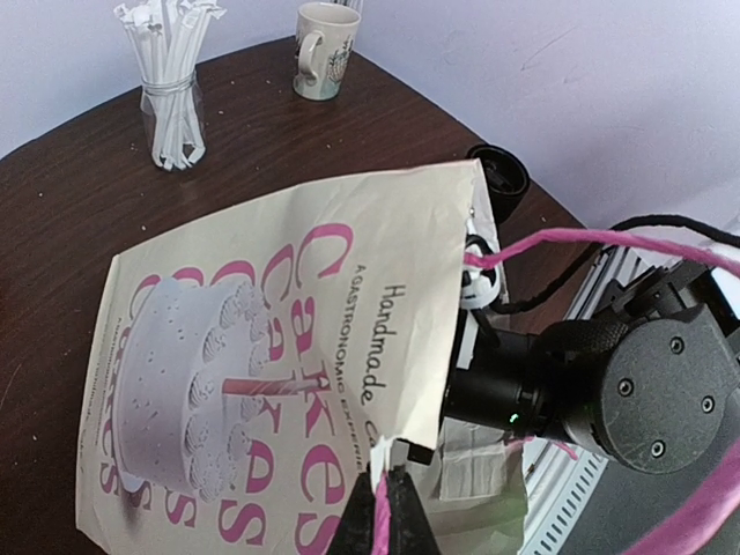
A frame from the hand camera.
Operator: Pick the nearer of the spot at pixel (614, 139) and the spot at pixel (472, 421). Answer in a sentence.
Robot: Looking at the spot at pixel (614, 139) and the spot at pixel (472, 421), what sits nearer the lens is the spot at pixel (472, 421).
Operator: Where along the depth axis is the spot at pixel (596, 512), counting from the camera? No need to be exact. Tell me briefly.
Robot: The depth of the spot at pixel (596, 512) is 34 cm.
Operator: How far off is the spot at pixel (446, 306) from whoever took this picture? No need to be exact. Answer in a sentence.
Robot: The estimated depth of the spot at pixel (446, 306) from the camera is 10 cm.
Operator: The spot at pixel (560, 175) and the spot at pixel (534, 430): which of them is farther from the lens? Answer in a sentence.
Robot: Ranking the spot at pixel (560, 175) and the spot at pixel (534, 430) by depth, the farther comes out as the spot at pixel (560, 175).
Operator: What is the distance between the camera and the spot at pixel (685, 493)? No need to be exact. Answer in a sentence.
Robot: Looking through the camera, the spot at pixel (685, 493) is about 37 cm away.
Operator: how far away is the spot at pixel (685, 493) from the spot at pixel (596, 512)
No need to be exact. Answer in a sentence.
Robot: The real-world distance between the spot at pixel (596, 512) and the spot at pixel (685, 493) is approximately 19 cm.
